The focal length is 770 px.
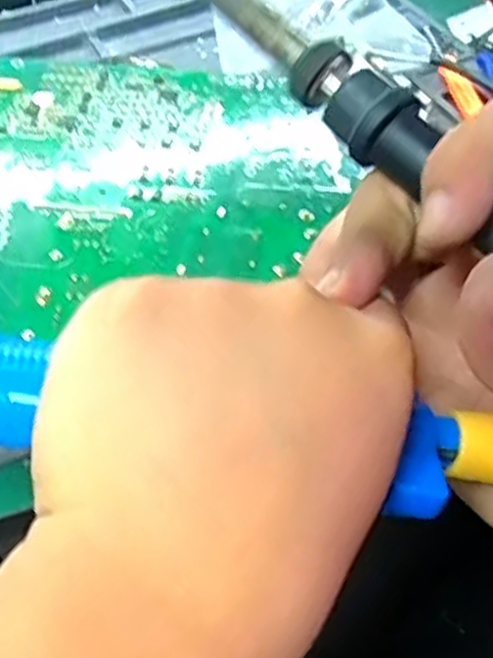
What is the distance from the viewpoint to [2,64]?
0.416 m

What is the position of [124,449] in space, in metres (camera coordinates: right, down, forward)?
(-0.025, 0.025, 0.156)

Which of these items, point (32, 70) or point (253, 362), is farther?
point (32, 70)

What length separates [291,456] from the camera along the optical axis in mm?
158

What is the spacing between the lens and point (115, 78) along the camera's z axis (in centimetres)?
41.4

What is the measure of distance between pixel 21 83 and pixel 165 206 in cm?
12.3

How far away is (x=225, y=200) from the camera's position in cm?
36.0

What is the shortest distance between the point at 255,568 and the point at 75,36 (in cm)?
46.2

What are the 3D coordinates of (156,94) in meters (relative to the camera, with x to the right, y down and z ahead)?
(-0.047, -0.123, 0.405)

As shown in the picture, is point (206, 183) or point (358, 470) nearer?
point (358, 470)

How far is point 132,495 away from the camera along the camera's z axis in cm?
15.2

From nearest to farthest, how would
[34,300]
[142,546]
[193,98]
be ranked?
1. [142,546]
2. [34,300]
3. [193,98]

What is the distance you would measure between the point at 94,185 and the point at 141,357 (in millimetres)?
218

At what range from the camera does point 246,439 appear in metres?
0.156

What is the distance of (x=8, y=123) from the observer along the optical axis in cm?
38.7

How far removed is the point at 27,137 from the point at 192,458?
0.904 ft

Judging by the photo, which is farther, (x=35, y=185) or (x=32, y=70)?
(x=32, y=70)

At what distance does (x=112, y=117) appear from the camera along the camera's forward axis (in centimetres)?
39.2

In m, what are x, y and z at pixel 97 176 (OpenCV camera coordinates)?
(-0.072, -0.073, 0.365)

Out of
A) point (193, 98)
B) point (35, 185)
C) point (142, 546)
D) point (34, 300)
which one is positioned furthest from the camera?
point (193, 98)

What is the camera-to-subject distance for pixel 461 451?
0.207 meters

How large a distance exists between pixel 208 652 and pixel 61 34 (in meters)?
0.482
